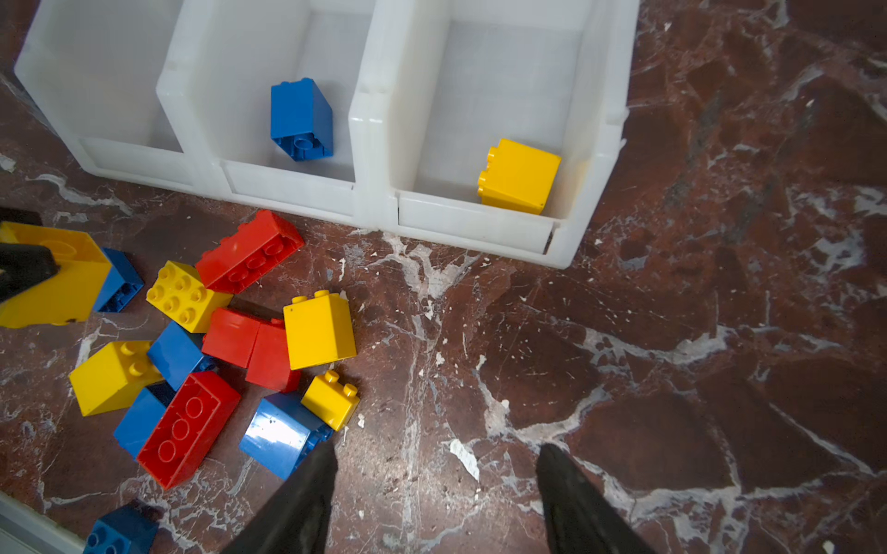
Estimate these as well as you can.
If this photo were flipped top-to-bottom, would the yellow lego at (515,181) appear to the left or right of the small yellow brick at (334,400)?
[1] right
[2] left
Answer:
1
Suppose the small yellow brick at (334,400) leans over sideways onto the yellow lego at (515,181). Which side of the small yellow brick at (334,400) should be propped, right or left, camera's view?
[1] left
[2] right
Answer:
2
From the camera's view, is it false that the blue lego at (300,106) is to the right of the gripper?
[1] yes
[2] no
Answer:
1
